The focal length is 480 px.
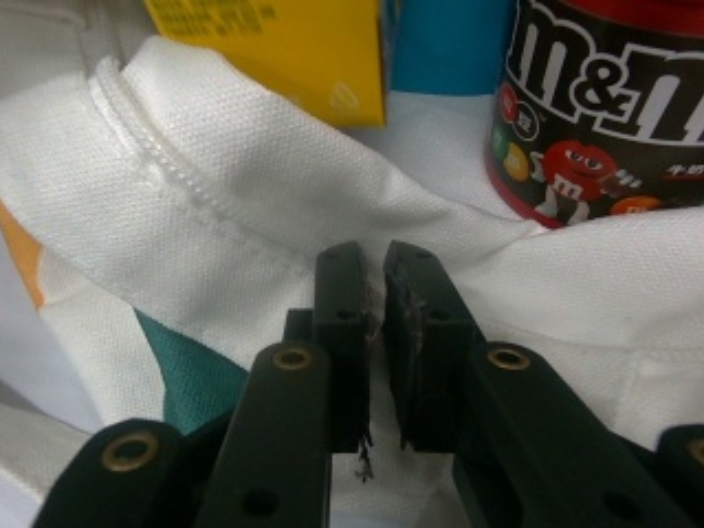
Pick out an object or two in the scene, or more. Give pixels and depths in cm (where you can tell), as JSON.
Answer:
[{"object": "white cloth bag", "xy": [223, 185], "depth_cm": 9.1}, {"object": "carton", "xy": [280, 45]}]

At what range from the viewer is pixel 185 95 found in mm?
87

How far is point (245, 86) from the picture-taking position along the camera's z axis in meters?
0.085

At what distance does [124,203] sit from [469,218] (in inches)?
2.74

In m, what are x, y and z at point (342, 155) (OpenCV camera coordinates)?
(-0.002, -0.021, 0.094)

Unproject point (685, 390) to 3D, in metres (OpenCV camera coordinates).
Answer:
(0.057, 0.022, 0.085)

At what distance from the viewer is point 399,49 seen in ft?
0.502

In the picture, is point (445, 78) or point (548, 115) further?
point (445, 78)

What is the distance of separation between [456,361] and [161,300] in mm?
61

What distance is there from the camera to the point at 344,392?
0.233ft

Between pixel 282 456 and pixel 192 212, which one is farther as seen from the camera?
pixel 192 212

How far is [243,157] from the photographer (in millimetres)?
89

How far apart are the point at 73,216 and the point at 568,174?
10.5 cm

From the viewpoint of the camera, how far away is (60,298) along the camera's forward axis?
12.7 centimetres

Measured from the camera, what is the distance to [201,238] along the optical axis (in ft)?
0.307

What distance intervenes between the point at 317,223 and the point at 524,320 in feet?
0.153

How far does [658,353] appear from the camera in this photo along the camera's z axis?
87mm

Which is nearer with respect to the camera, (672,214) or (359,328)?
(359,328)
